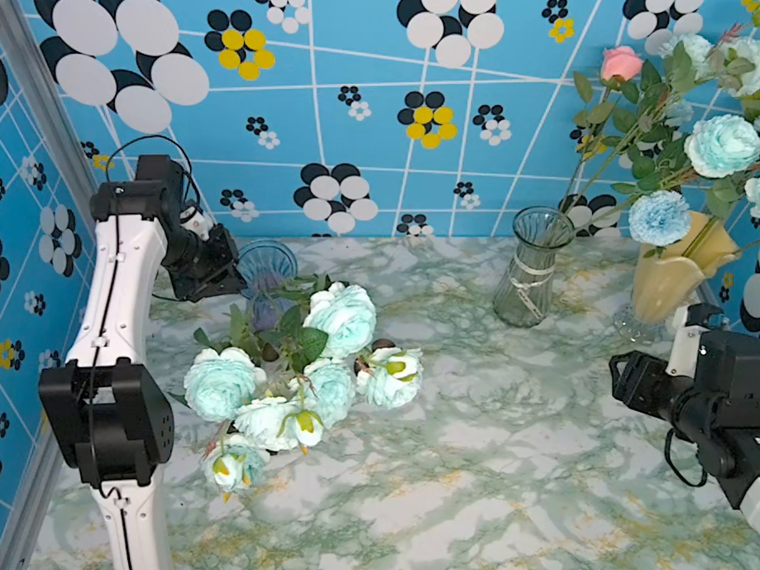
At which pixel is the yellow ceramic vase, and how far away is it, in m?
(666, 276), 0.941 m
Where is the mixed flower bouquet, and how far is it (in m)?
(694, 138), 0.703 m
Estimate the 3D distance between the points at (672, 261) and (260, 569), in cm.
74.4
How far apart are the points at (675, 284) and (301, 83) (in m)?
0.68
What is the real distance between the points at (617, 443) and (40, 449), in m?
0.94
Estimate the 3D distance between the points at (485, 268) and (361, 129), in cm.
37.1
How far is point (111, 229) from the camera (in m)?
0.63
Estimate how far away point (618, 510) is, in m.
0.89
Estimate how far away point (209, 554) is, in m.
0.86
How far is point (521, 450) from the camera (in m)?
0.96
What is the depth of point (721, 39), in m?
0.81
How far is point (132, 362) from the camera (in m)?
0.56
